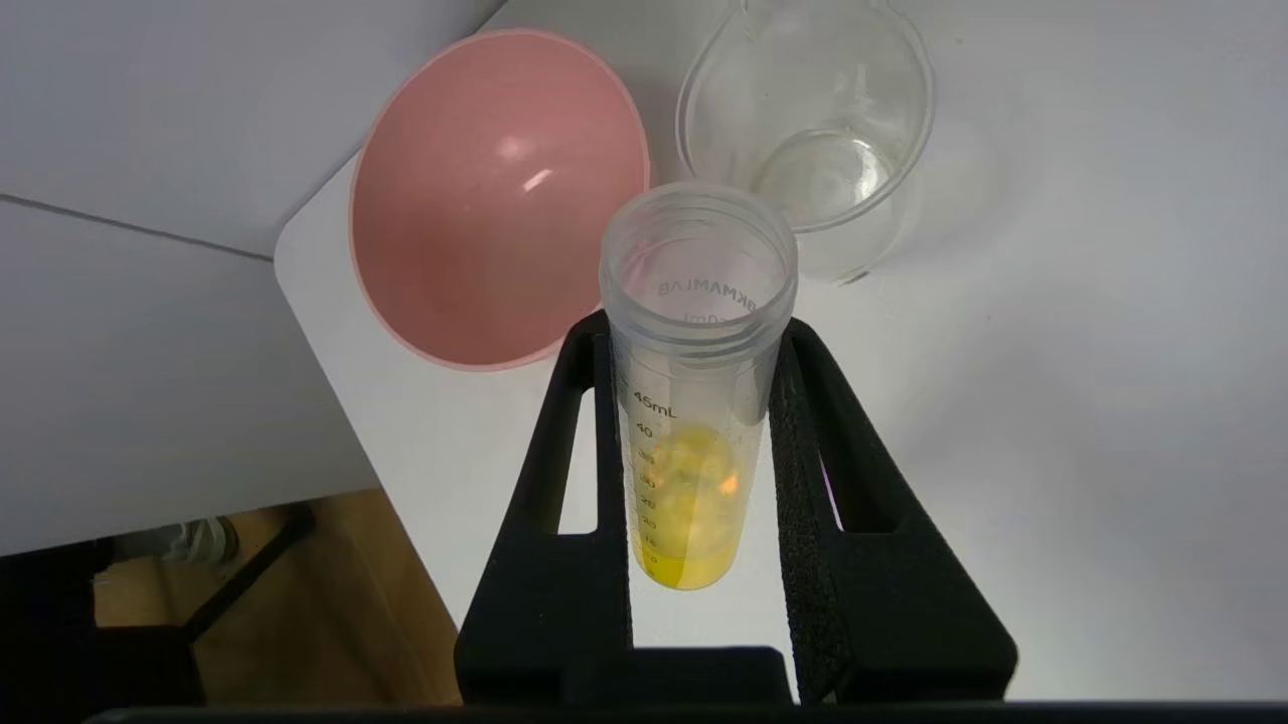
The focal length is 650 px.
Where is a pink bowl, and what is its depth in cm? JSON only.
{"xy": [503, 164], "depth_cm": 34.2}
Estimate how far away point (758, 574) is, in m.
0.310
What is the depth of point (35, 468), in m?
0.485
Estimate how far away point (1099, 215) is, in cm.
27.1
